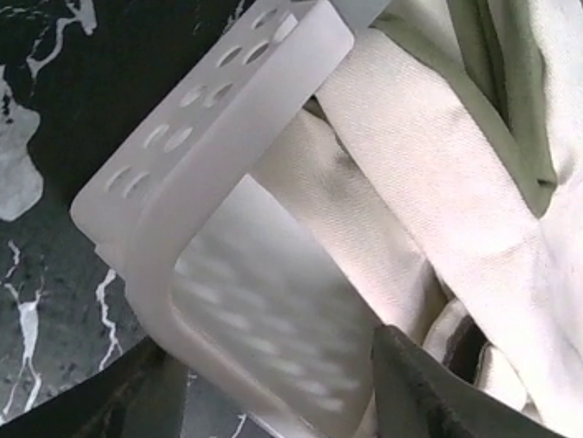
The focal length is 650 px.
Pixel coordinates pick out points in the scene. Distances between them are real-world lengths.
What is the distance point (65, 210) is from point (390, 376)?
11.1cm

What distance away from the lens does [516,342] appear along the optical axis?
20.4 centimetres

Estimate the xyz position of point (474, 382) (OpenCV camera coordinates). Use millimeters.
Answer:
(62, 55, 217)

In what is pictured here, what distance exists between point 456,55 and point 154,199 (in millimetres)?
106

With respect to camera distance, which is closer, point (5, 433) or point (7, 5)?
point (5, 433)

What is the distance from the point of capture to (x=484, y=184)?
17.9cm

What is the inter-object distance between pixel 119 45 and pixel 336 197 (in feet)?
0.243

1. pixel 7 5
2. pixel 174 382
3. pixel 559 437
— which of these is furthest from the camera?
pixel 7 5

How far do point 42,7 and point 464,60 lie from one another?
11.3 cm

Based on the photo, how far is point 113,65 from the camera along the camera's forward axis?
7.10 inches

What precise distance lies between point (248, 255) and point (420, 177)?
5.3cm

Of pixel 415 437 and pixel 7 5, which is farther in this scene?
pixel 7 5

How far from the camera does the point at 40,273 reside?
17.9 centimetres

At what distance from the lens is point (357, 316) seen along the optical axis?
211 mm

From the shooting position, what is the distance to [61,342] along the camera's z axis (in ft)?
0.610

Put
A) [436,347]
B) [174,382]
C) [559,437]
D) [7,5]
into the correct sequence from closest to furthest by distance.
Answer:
[559,437] < [174,382] < [7,5] < [436,347]

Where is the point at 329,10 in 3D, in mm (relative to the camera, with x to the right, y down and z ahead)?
(7, -37, 118)

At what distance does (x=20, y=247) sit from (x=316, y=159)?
0.085m

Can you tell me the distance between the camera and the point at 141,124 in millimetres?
172

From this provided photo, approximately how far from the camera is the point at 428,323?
0.219m

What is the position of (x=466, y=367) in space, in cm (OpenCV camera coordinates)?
(6.0, 5.1, 21.9)

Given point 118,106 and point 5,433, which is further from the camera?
point 118,106

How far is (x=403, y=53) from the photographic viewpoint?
160mm
